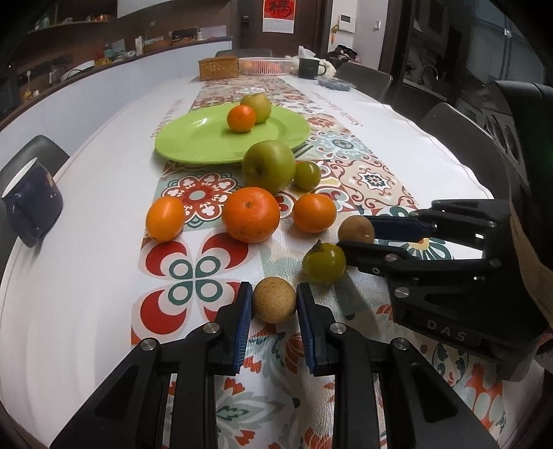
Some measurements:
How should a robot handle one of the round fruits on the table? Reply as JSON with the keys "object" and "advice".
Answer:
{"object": "round fruit", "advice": "Grip it gently around its middle so it does not bruise or roll away, and set it down slowly."}
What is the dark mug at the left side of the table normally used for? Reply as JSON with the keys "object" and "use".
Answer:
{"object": "mug", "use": "holding drinks such as coffee or tea"}
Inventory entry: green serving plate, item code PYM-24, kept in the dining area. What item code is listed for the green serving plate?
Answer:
PYM-24
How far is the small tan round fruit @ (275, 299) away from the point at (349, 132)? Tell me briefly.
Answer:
0.328 m
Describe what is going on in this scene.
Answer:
A black robotic gripper is reaching over a white table with a colorful patterned runner, with a small round tan fruit near its fingertips. Several orange and green fruits sit on the runner, and a green plate farther back holds more fruit. Mugs, a basket and chairs are also around the table.
